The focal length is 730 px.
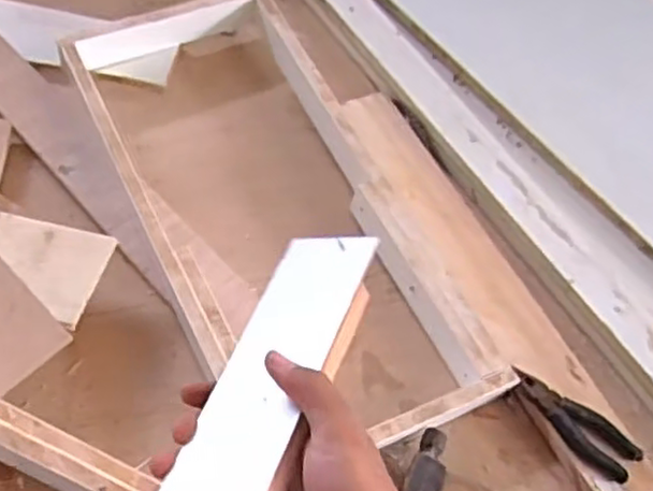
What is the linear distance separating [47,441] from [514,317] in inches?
19.59

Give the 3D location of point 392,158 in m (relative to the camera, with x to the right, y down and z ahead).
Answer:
(0.075, -0.101, 0.894)

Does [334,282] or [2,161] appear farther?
[2,161]

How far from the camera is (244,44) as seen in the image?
98.7cm

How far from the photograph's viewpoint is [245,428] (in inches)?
15.79

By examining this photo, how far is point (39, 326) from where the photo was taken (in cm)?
67.4

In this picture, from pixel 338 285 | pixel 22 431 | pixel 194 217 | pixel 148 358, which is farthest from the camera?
pixel 194 217

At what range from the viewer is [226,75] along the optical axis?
0.965 metres

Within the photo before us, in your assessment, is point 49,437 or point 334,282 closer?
point 334,282

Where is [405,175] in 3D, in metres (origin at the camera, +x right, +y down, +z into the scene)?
(0.089, -0.080, 0.887)

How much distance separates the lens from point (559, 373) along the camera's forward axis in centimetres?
78.9

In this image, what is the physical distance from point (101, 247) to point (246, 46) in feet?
1.223

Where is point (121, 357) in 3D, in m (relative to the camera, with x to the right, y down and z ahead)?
(-0.218, 0.119, 0.750)

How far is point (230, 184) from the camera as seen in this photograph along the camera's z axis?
2.906ft

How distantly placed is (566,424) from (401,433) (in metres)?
0.165

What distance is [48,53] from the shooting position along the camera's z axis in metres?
0.910

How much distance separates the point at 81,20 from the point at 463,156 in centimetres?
51.8

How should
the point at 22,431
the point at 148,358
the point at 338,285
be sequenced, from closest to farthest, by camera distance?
the point at 338,285 < the point at 22,431 < the point at 148,358

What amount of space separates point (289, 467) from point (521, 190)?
1.914 feet

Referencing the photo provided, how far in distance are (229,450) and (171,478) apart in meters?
0.037

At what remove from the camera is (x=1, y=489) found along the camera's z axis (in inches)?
25.84

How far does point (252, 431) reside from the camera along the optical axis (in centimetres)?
39.7

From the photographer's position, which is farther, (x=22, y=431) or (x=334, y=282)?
(x=22, y=431)
